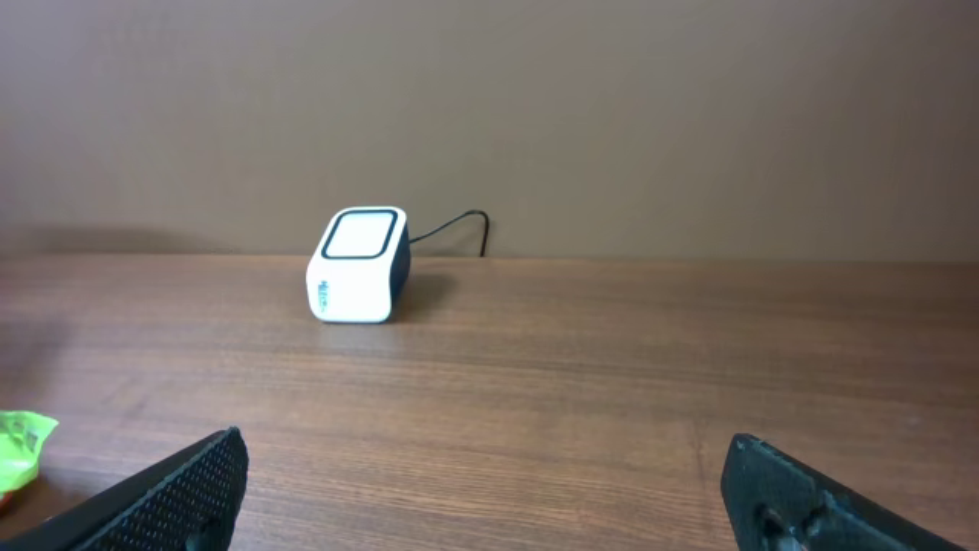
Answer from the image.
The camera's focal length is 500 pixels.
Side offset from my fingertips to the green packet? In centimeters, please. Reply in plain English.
Laterally, the green packet lies away from the gripper tips by 29.2 centimeters to the left.
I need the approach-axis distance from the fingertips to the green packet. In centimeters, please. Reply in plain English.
Moving straight along its axis, the tool tip reaches the level of the green packet after 16.6 centimeters.
